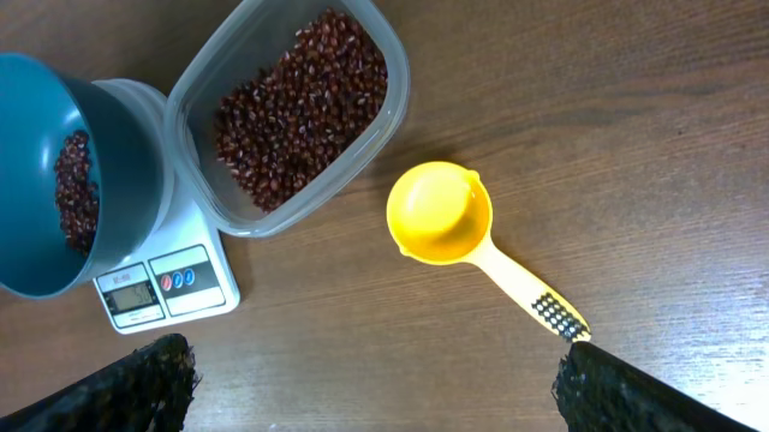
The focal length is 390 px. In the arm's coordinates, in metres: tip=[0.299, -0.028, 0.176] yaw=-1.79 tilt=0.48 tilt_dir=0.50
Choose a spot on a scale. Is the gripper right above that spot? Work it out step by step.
Scale: pixel (170, 287)
Going straight down, the gripper lands at: (464, 255)
Error right in the picture ≈ -0.256 m
Error up in the picture ≈ -0.047 m
Picture right, in the arm's axes = (cos(yaw), sin(yaw)) = (cos(-1.79), sin(-1.79)) = (-0.217, -0.976)
Picture up, in the arm's axes = (-sin(yaw), cos(yaw)) = (0.976, -0.217)
Move = error right * picture right + error up * picture up = -0.256 * (-0.217, -0.976) + (-0.047) * (0.976, -0.217) = (0.010, 0.260) m
New position = tip + move = (0.299, -0.028) + (0.010, 0.260) = (0.309, 0.232) m
Length of the move = sqrt(0.010^2 + 0.260^2) = 0.260 m
Lined up (within 0.02 m)? 0.260 >= 0.02, so no
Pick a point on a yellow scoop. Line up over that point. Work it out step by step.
Yellow scoop: pixel (439, 202)
Going straight down, the gripper lands at: (464, 255)
Error right in the picture ≈ -0.018 m
Error up in the picture ≈ 0.032 m
Picture right, in the arm's axes = (cos(yaw), sin(yaw)) = (cos(-1.79), sin(-1.79)) = (-0.217, -0.976)
Picture up, in the arm's axes = (-sin(yaw), cos(yaw)) = (0.976, -0.217)
Move = error right * picture right + error up * picture up = -0.018 * (-0.217, -0.976) + 0.032 * (0.976, -0.217) = (0.035, 0.011) m
New position = tip + move = (0.299, -0.028) + (0.035, 0.011) = (0.334, -0.017) m
Length of the move = sqrt(0.035^2 + 0.011^2) = 0.037 m
Lined up to begin with (within 0.02 m)? 0.037 >= 0.02, so no
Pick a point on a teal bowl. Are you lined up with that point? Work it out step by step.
Teal bowl: pixel (54, 103)
Going straight down, the gripper lands at: (464, 255)
Error right in the picture ≈ -0.322 m
Error up in the picture ≈ 0.108 m
Picture right, in the arm's axes = (cos(yaw), sin(yaw)) = (cos(-1.79), sin(-1.79)) = (-0.217, -0.976)
Picture up, in the arm's axes = (-sin(yaw), cos(yaw)) = (0.976, -0.217)
Move = error right * picture right + error up * picture up = -0.322 * (-0.217, -0.976) + 0.108 * (0.976, -0.217) = (0.175, 0.291) m
New position = tip + move = (0.299, -0.028) + (0.175, 0.291) = (0.474, 0.263) m
Length of the move = sqrt(0.175^2 + 0.291^2) = 0.340 m
Lined up (within 0.02 m)? 0.340 >= 0.02, so no
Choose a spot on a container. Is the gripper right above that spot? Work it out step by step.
Container: pixel (252, 37)
Going straight down, the gripper lands at: (464, 255)
Error right in the picture ≈ -0.127 m
Error up in the picture ≈ 0.134 m
Picture right, in the arm's axes = (cos(yaw), sin(yaw)) = (cos(-1.79), sin(-1.79)) = (-0.217, -0.976)
Picture up, in the arm's axes = (-sin(yaw), cos(yaw)) = (0.976, -0.217)
Move = error right * picture right + error up * picture up = -0.127 * (-0.217, -0.976) + 0.134 * (0.976, -0.217) = (0.158, 0.095) m
New position = tip + move = (0.299, -0.028) + (0.158, 0.095) = (0.457, 0.067) m
Length of the move = sqrt(0.158^2 + 0.095^2) = 0.184 m
Lined up (within 0.02 m)? 0.184 >= 0.02, so no
